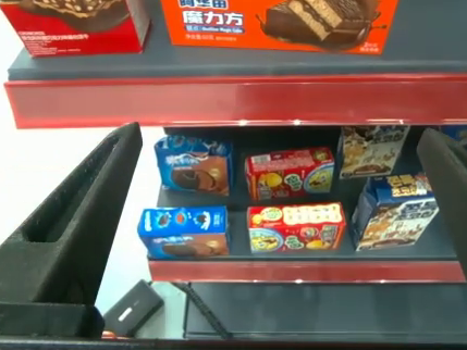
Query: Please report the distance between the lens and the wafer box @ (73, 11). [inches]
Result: 10.4 inches.
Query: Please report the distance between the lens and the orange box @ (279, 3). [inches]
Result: 10.1 inches.
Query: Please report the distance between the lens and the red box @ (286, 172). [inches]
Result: 23.4 inches.
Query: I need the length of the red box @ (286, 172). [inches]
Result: 5.7 inches.
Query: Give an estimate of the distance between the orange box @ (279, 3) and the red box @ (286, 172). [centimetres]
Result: 36.6 centimetres.
